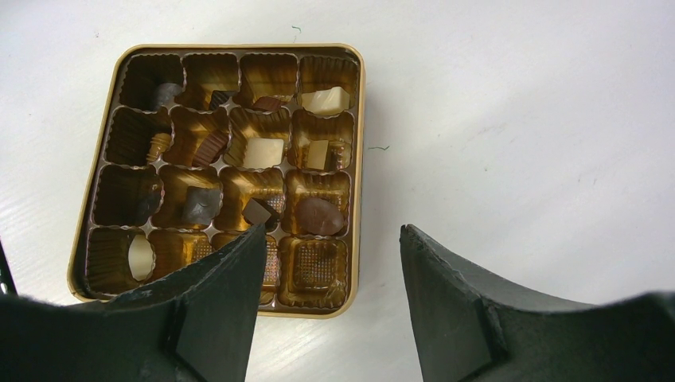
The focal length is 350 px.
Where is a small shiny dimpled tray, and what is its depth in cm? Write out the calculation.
Position in the image: (231, 150)
Edges: (91, 172), (361, 182)
Apparent size = √((361 - 91)² + (182 - 172)²) = 270 px
Real size ≈ 18.1 cm
Depth = focal length × real size / apparent size = 350 × 18.1 / 270 = 23.5 cm
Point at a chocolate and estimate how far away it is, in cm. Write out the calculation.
Position in the image: (319, 218)
Edges: (314, 233), (325, 200)
Apparent size = √((325 - 314)² + (233 - 200)²) = 35 px
Real size ≈ 2.4 cm
Depth = focal length × real size / apparent size = 350 × 2.4 / 35 = 24.0 cm
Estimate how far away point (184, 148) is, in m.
0.248
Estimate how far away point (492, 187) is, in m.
0.262
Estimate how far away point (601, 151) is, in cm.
26.2
